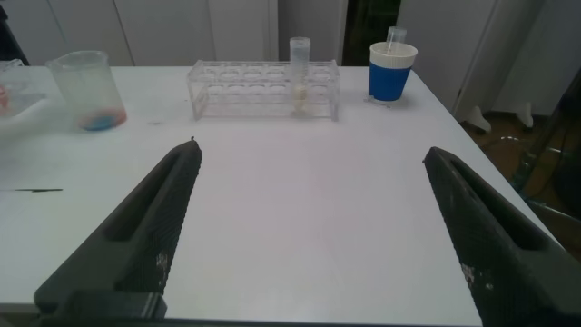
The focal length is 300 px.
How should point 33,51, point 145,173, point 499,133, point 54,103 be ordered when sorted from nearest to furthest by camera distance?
point 145,173 → point 54,103 → point 33,51 → point 499,133

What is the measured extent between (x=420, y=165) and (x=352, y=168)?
0.301 feet

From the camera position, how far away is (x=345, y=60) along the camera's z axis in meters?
2.418

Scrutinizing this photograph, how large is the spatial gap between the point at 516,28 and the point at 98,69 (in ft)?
6.090

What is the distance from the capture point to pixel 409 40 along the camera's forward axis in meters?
1.466

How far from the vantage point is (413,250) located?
28.9 cm

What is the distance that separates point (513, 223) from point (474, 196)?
1.3 centimetres

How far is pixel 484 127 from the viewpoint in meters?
1.664

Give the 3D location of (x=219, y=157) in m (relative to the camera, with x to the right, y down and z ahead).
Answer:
(-0.095, -0.013, 0.407)

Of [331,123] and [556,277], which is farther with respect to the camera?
[331,123]

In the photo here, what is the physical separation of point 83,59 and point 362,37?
2496 mm

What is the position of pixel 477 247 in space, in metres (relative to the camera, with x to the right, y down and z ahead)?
(0.055, 0.024, 0.085)

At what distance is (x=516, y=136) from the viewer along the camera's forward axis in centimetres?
164.6

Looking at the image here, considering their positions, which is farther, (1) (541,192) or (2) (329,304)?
(1) (541,192)

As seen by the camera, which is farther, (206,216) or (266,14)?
(266,14)

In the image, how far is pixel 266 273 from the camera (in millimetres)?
271

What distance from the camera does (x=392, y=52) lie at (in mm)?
503

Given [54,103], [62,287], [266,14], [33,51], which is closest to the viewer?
[62,287]

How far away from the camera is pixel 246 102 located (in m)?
0.481

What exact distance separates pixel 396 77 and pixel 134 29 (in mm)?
1272

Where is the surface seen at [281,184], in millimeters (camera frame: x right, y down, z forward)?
(-8, 22, 363)

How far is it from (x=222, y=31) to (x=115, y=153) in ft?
3.363

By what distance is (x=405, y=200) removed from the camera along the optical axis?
0.342 meters
